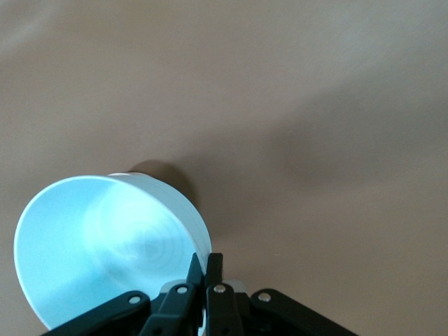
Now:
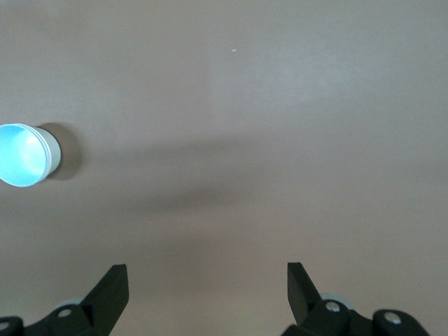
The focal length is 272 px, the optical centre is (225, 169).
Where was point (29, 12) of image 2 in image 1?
[85, 23]
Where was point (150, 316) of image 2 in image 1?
out of view
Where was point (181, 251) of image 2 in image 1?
[375, 295]
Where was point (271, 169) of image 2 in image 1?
out of view
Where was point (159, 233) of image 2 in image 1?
[334, 275]
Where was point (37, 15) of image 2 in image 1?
[95, 21]
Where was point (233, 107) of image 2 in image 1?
[426, 44]
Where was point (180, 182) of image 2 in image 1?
[352, 193]
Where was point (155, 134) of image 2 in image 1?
[297, 131]
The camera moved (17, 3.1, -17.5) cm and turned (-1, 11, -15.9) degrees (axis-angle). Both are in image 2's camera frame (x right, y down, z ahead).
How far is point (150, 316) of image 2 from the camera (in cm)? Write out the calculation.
Match in image 1: out of view, so can't triangulate
Estimated depth ≈ 61.8 cm
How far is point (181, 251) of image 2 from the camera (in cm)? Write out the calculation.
Match in image 1: (375, 295)
Lens distortion: small
With the camera's turn undone = (375, 295) rotated by (1, -11, 15.9) degrees = (277, 308)
Shift in x = 277 − 181 = 96 px
Pixels from centre = 277 − 225 = 52 px
Depth = (focal length × move right − pixels from centre × move ahead) / shift = (272 × 17 − 52 × (-17.5)) / 96 = (4624 − (-910)) / 96 = 5534 / 96 = 57.6 cm
